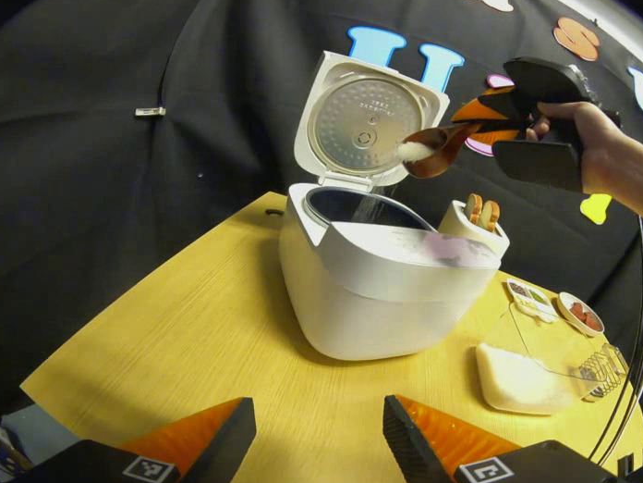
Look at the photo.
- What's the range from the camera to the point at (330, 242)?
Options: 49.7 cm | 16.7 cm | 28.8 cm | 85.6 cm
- 28.8 cm
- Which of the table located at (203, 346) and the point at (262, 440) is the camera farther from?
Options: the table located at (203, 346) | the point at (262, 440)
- the table located at (203, 346)
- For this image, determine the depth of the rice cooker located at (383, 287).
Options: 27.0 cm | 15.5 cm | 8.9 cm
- 27.0 cm
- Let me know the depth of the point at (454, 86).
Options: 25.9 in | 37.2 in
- 25.9 in
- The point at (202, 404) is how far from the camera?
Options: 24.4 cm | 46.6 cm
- 24.4 cm
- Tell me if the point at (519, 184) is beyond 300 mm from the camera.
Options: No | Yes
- Yes
